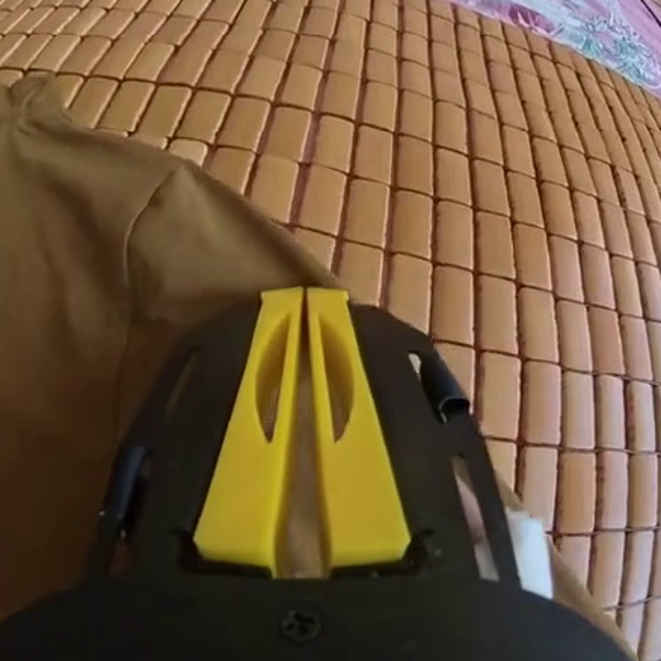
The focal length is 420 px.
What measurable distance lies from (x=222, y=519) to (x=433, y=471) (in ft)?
0.121

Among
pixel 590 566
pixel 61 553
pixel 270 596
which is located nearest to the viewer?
pixel 270 596

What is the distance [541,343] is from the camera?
18.2 centimetres

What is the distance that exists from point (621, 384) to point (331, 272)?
155 mm

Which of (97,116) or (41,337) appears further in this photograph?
(97,116)

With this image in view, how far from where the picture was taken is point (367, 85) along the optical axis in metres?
0.217

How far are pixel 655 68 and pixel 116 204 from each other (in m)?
0.566

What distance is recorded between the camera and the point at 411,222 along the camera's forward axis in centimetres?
19.0

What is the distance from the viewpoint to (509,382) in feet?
0.567

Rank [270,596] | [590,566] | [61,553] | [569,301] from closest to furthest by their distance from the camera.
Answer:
[270,596], [61,553], [590,566], [569,301]

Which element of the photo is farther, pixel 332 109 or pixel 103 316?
pixel 332 109

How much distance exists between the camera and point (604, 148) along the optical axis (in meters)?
0.248

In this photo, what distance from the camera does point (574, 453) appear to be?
16.8 centimetres

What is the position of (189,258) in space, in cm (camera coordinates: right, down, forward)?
(-5.3, -2.6, 15.1)

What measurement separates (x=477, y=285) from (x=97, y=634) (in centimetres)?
18.4

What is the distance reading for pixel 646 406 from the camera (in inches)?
7.22

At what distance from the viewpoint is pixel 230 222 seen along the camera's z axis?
160 mm

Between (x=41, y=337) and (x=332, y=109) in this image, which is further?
(x=332, y=109)

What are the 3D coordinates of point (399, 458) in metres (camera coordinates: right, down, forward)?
(0.012, 0.023, 0.074)

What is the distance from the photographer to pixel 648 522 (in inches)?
6.43

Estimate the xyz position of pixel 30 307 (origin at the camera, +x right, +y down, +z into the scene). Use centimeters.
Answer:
(-11.8, -0.7, 14.2)

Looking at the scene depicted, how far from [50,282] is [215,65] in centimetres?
15.0

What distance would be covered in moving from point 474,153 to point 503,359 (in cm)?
11.7
